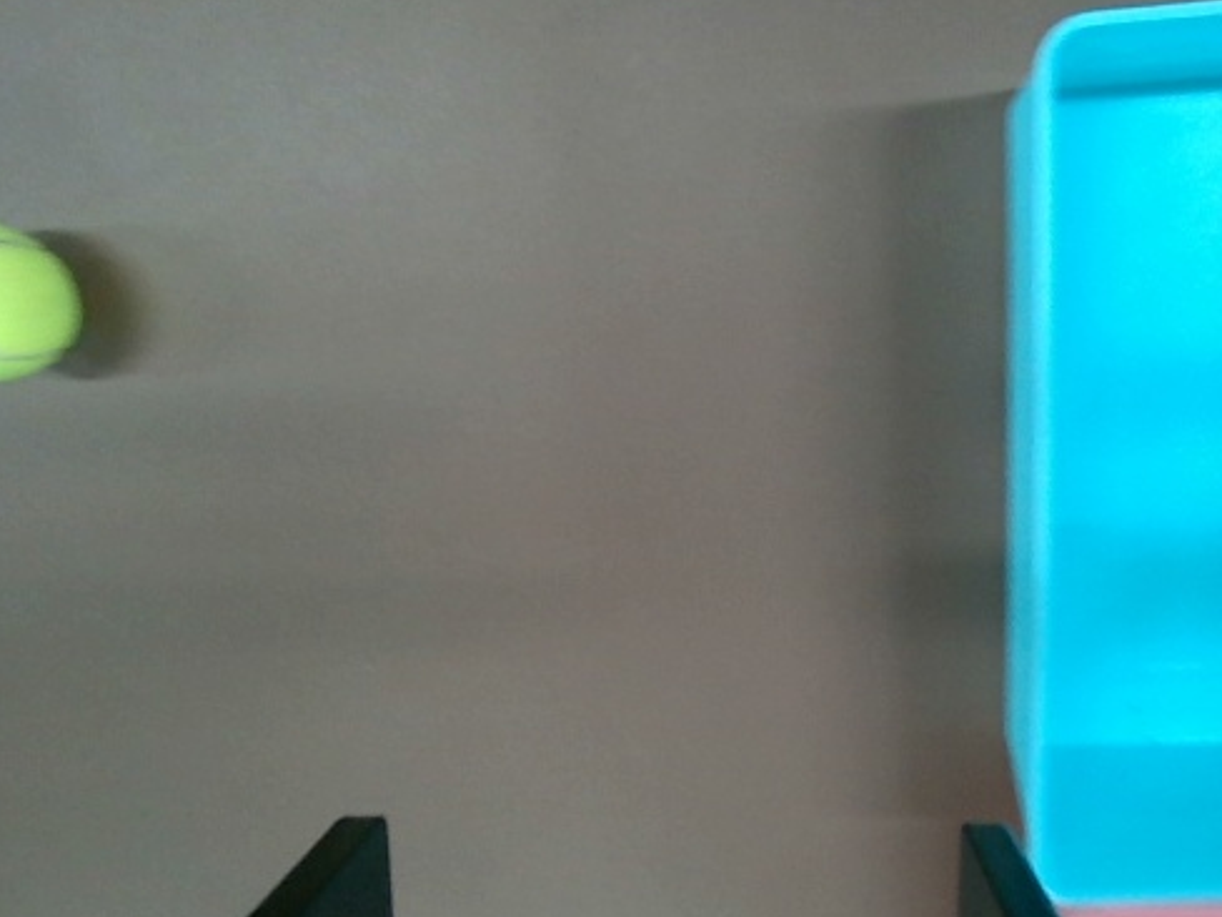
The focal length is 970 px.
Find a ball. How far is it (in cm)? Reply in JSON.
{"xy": [3, 301], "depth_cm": 38.4}
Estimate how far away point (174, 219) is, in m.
0.42
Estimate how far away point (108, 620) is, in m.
0.48
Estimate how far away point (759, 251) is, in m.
0.42
